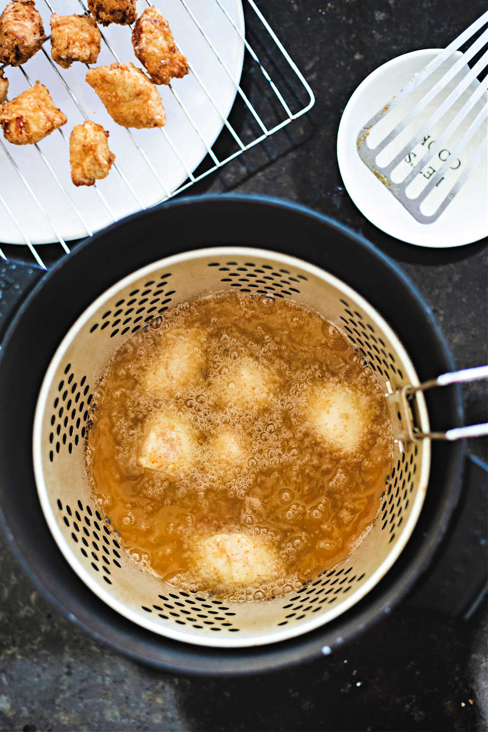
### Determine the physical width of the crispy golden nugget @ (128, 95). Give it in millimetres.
30

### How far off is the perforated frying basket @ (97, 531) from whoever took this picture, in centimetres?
45.8

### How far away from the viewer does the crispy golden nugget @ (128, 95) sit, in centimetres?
46.4

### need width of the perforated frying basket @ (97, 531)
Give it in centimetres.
20.1

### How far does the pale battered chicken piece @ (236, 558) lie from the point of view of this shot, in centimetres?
46.8

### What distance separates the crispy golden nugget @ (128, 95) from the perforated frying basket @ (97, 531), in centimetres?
23.6

